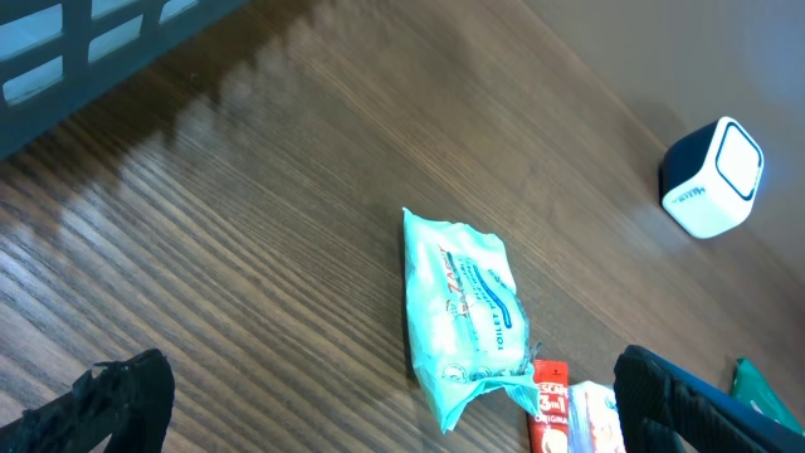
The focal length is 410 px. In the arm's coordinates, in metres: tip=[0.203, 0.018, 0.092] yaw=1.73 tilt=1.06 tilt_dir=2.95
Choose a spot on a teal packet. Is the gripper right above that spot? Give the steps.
Teal packet: at (459, 302)
Going straight down, the gripper lands at: (269, 407)
Gap right in the image ~ 0.080 m
Gap up in the image ~ 0.052 m
Image right, in the arm's axes = (cos(yaw), sin(yaw)) = (cos(1.73), sin(1.73)) = (-0.159, 0.987)
Image up, in the arm's axes = (-sin(yaw), cos(yaw)) = (-0.987, -0.159)
Move = gap right * image right + gap up * image up = 0.080 * (-0.159, 0.987) + 0.052 * (-0.987, -0.159) = (-0.064, 0.071) m
New position = tip + move = (0.203, 0.018) + (-0.064, 0.071) = (0.139, 0.089) m
Distance to move = sqrt((-0.064)**2 + 0.071**2) = 0.096 m
Lined up (within 0.02 m)? 0.096 >= 0.02, so no
